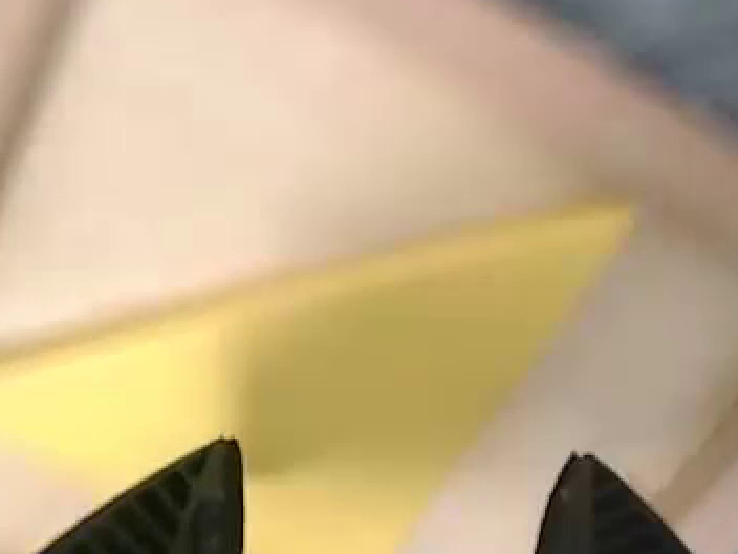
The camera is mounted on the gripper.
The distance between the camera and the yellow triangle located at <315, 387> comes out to 13.4 cm.
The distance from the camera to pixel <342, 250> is 13.0 cm.
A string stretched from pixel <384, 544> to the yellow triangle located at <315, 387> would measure 3.0 cm.
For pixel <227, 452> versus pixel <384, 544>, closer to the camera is pixel <227, 452>.
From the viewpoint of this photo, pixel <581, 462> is 11.8 cm away.
